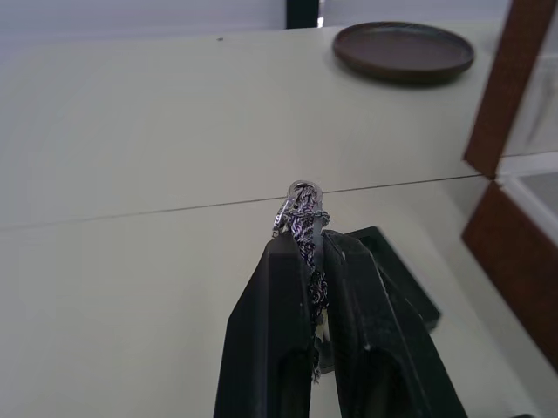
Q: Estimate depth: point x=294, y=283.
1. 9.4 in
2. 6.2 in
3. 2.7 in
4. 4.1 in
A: 3
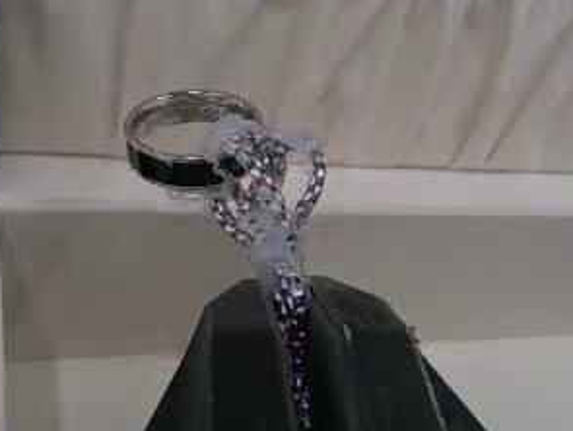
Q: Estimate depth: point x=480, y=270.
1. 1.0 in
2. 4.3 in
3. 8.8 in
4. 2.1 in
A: 3
